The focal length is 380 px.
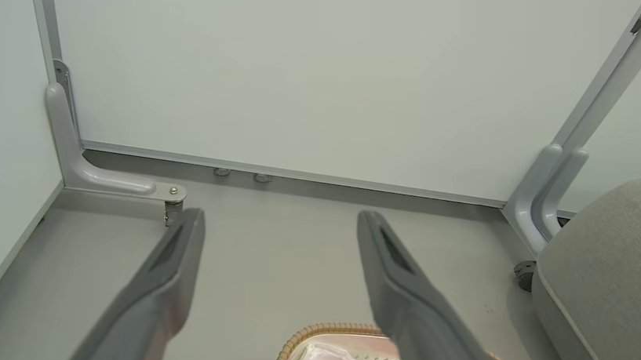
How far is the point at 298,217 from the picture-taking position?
84.3cm

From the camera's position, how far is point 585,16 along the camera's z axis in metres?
0.721

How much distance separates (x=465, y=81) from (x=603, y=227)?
33.7cm

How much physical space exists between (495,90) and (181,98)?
594 millimetres

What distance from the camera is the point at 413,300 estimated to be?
0.085 meters

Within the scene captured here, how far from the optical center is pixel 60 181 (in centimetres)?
62.1

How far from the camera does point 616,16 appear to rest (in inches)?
28.55

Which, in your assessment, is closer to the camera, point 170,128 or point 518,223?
point 170,128

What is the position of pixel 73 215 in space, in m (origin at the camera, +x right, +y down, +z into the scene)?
(-0.484, 0.065, 0.685)

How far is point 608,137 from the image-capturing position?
86.2 centimetres

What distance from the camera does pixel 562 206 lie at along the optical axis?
3.162 feet

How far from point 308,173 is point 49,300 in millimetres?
549

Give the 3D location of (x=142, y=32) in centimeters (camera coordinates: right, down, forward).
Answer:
(-30.7, -25.7, 65.2)

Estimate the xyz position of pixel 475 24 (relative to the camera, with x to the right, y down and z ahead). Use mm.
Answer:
(260, -261, 710)

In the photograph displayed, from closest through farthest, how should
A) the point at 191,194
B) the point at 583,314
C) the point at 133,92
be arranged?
the point at 583,314, the point at 133,92, the point at 191,194

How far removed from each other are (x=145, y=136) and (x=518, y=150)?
2.550 ft

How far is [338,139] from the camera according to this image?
80.5cm

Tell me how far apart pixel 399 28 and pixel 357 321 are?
51.0cm

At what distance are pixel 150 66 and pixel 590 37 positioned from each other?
2.563 feet

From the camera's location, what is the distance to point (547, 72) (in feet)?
2.528

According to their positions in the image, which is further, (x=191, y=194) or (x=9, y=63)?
(x=191, y=194)

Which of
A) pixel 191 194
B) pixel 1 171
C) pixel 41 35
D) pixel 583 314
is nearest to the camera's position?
pixel 1 171

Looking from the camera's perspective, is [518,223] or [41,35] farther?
[518,223]
